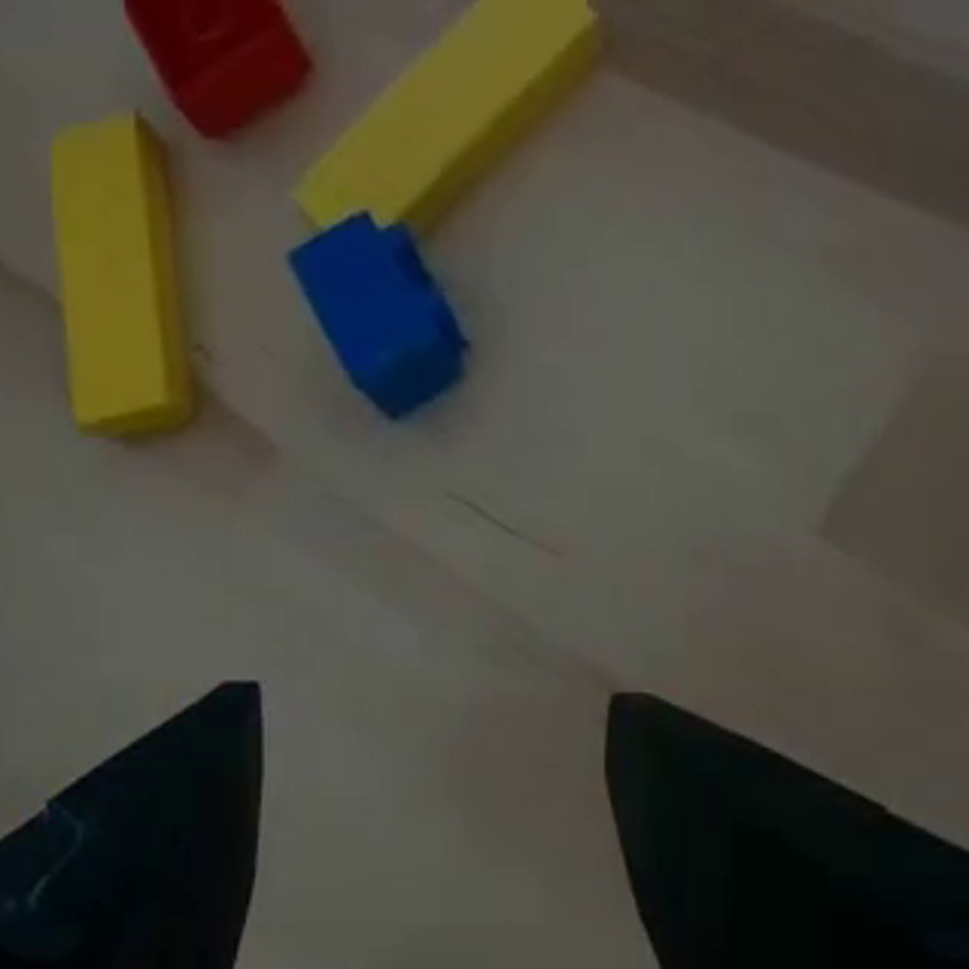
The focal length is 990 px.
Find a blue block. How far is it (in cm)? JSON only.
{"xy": [375, 305], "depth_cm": 19.2}
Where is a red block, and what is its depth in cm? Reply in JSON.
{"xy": [217, 56], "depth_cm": 22.1}
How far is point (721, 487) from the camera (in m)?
0.201
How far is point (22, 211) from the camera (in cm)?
25.9
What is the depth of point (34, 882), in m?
0.063
